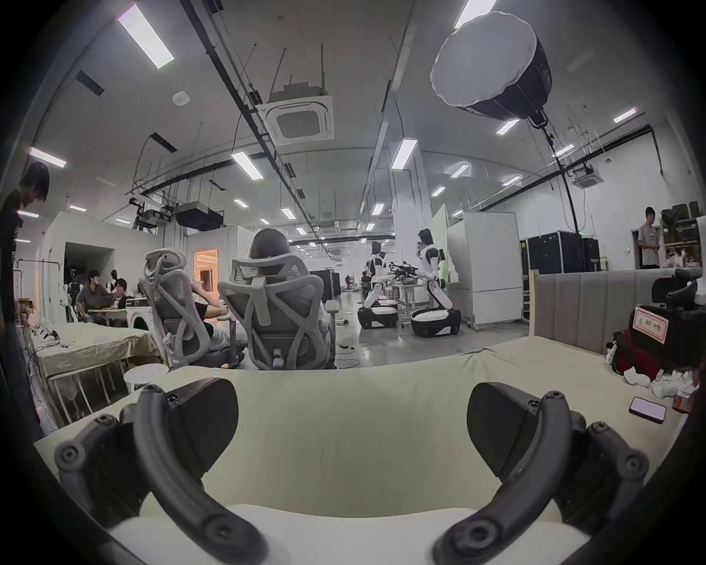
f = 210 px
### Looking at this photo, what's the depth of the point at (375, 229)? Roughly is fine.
323 in.

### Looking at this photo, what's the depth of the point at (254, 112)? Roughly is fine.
87 in.

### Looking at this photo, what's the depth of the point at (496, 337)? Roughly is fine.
87 in.

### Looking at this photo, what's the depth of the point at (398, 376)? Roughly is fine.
30 in.

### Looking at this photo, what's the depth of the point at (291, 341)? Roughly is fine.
40 in.

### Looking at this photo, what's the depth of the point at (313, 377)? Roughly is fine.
32 in.

